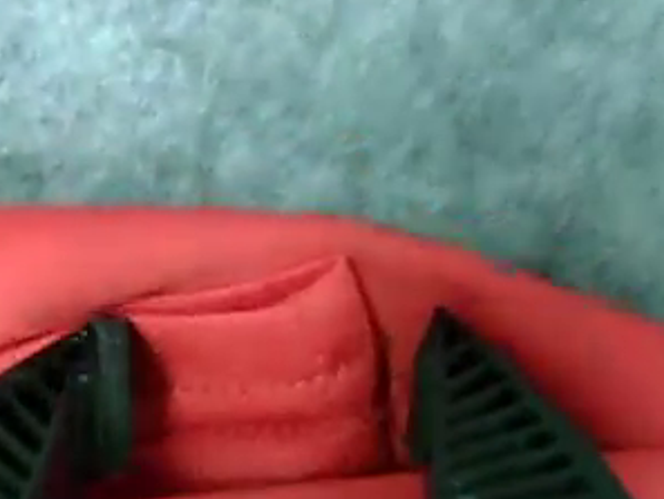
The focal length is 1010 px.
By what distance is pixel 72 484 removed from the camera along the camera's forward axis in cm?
11.7

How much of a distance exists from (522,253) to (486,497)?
1.99 inches

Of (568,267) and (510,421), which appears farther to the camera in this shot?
(568,267)

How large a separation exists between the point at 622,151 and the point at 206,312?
0.058m

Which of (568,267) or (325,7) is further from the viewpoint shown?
(568,267)

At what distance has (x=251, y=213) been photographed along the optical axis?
0.127m

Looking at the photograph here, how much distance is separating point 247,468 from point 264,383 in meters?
0.012

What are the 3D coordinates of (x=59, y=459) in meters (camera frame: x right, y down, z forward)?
(-0.030, 0.023, 0.110)

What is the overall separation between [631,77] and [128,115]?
0.064 metres

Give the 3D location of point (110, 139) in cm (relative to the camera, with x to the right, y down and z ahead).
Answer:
(-2.8, -1.4, 12.7)

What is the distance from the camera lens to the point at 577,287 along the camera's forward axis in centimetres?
14.8

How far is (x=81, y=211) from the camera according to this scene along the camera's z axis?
0.123 meters

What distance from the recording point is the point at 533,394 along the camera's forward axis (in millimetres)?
112

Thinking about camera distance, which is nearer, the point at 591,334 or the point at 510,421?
the point at 510,421

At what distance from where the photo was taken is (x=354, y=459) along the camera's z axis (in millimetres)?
134

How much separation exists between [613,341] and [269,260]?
0.141 feet

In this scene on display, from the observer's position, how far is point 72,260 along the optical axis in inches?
4.75

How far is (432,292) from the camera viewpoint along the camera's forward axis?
12.9cm

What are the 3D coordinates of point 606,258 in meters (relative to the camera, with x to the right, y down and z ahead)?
(0.037, 0.001, 0.147)

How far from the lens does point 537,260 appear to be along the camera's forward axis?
145 millimetres

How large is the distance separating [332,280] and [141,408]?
0.029m
